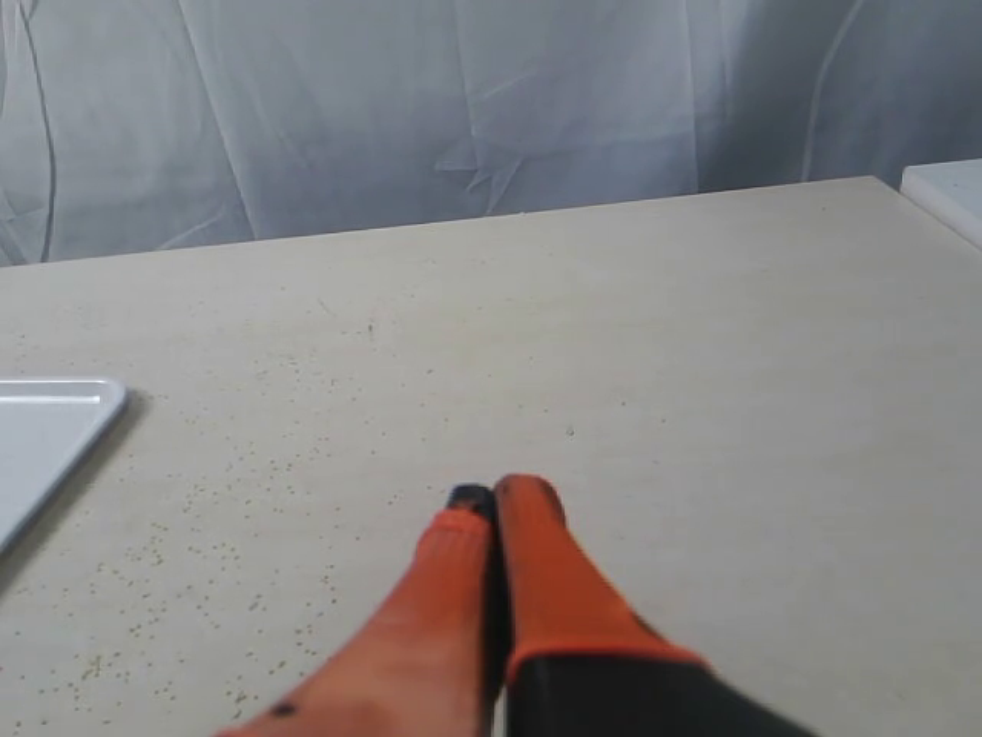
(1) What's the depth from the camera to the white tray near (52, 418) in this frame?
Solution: From the viewpoint of this photo, the white tray near (52, 418) is 437 mm away.
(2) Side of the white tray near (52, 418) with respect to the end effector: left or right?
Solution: The white tray near (52, 418) lies to the gripper's left.
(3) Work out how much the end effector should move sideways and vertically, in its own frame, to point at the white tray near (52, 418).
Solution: The in-plane displacement from the gripper axis to the white tray near (52, 418) amounts to 248 mm to the left and 122 mm down.
